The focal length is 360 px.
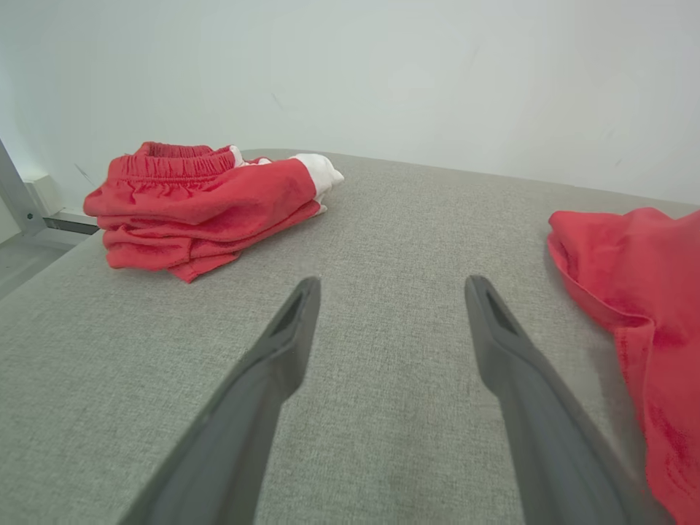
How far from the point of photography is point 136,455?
172mm

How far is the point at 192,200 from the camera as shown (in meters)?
0.24

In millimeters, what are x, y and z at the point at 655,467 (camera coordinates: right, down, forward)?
(140, 95, 141)

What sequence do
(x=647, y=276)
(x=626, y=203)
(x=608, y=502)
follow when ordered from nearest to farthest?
(x=608, y=502) < (x=647, y=276) < (x=626, y=203)

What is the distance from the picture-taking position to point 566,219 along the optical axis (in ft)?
0.89

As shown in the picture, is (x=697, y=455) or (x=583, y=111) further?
(x=583, y=111)

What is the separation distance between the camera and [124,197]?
0.25 m

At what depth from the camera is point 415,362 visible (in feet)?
0.66

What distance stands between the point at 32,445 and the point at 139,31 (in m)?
0.69

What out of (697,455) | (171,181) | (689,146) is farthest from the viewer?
(689,146)

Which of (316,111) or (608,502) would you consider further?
(316,111)

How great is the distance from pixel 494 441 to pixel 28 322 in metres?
0.30

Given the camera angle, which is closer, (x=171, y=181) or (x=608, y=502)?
(x=608, y=502)

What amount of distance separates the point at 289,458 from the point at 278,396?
106 mm

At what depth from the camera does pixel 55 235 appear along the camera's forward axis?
80.6 cm

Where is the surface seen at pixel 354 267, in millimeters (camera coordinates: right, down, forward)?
(3, 4, 267)

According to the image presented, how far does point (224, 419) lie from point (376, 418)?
12.7cm

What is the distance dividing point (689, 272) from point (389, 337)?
19.7 cm

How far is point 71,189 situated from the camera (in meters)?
0.85

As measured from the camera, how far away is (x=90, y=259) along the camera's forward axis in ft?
0.99

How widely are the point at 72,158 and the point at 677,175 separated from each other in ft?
3.82

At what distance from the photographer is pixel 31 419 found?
0.617 feet

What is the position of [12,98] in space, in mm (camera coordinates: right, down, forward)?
(-678, -331, 759)
